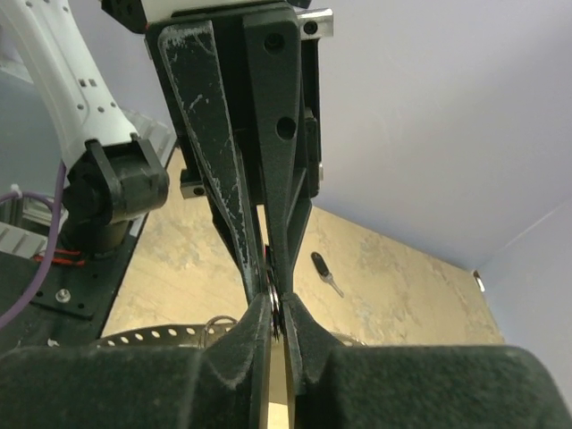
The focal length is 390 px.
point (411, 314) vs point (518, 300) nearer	point (411, 314)
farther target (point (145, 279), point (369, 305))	point (369, 305)
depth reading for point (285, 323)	10.4cm
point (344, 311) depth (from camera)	59.7cm
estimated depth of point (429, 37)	59.3cm
